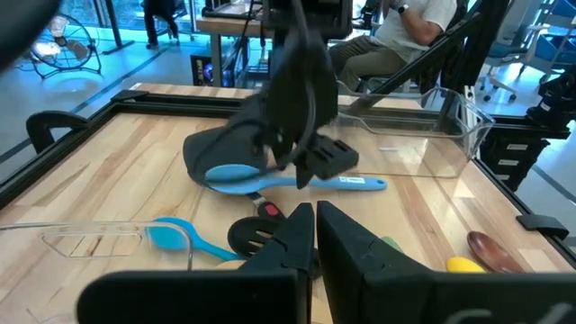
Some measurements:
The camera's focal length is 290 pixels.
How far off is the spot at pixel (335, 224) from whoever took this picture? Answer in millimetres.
approx. 83 millimetres
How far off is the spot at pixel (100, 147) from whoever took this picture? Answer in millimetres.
approx. 510 millimetres
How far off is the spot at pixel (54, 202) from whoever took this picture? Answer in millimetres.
approx. 390 millimetres
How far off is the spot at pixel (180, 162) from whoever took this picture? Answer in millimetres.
approx. 488 millimetres
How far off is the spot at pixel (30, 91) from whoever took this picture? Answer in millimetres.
approx. 2713 millimetres
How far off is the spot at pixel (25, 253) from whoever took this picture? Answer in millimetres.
approx. 322 millimetres
